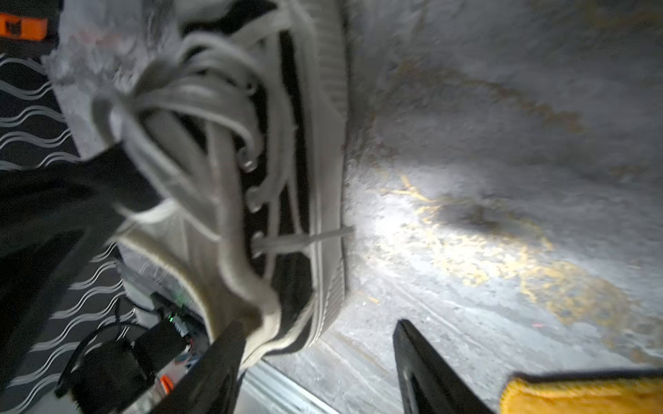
The depth at the point at x=341, y=56 is 11.9 centimeters.
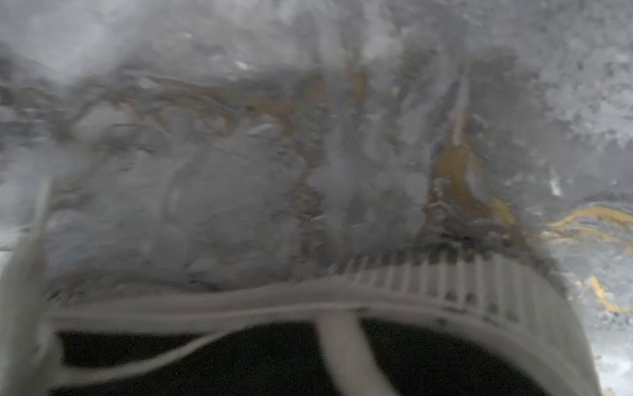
The depth at the point at x=525, y=0 is 9.6 centimeters.
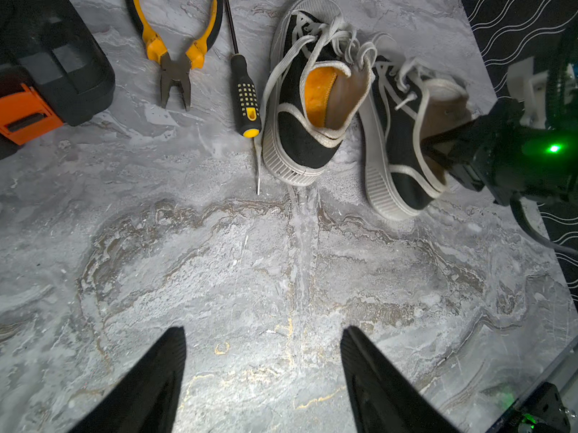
The depth at the orange insole at x=317, y=94 is 29.4 centimeters.
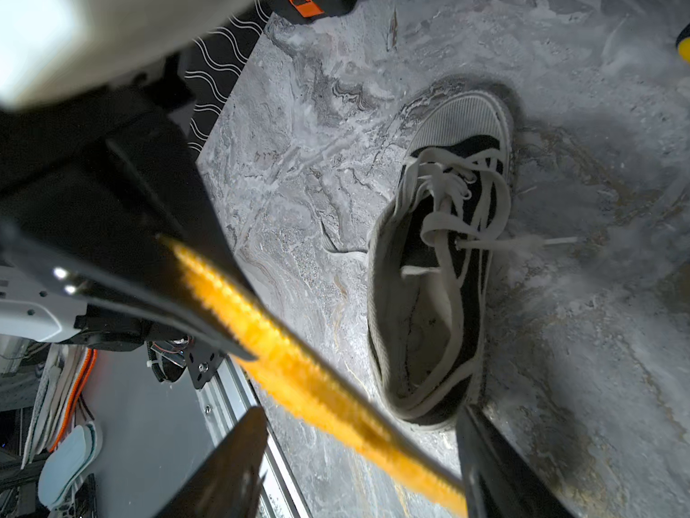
The depth at the point at x=570, y=163 is 21.3 centimeters.
